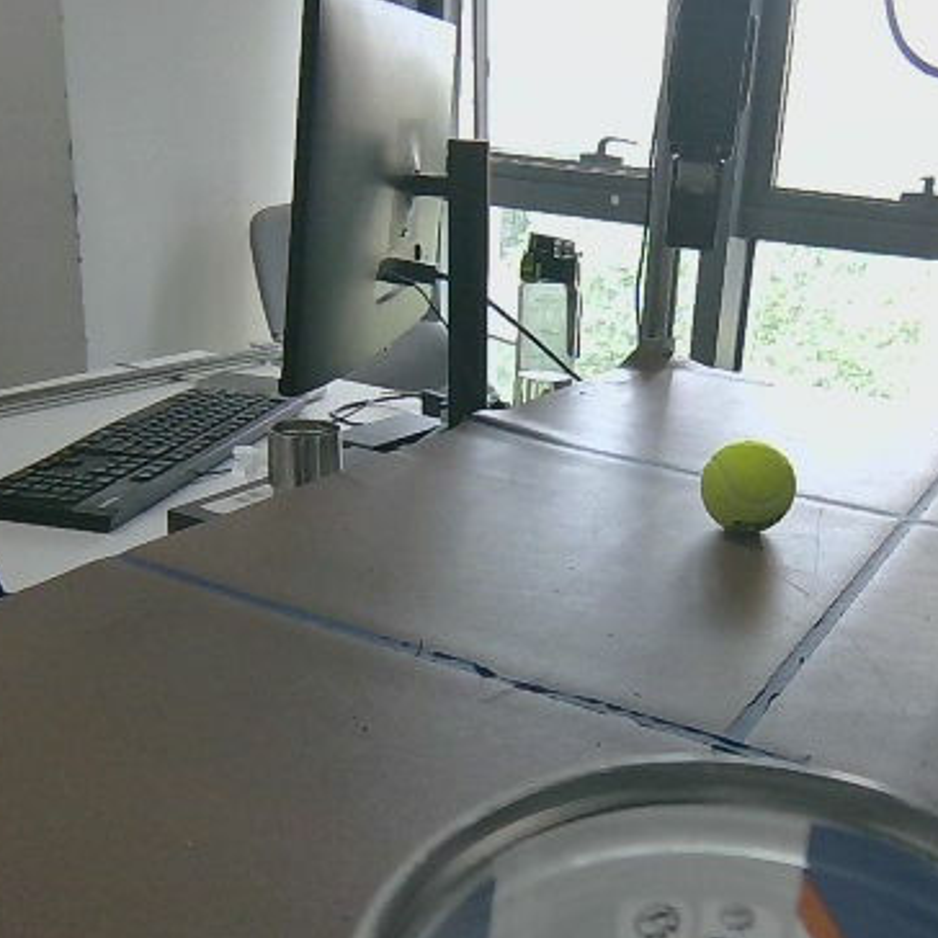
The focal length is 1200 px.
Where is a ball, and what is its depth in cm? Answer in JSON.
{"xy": [751, 485], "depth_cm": 82.9}
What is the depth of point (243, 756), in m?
0.53
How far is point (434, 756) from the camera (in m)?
0.55
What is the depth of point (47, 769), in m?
0.51
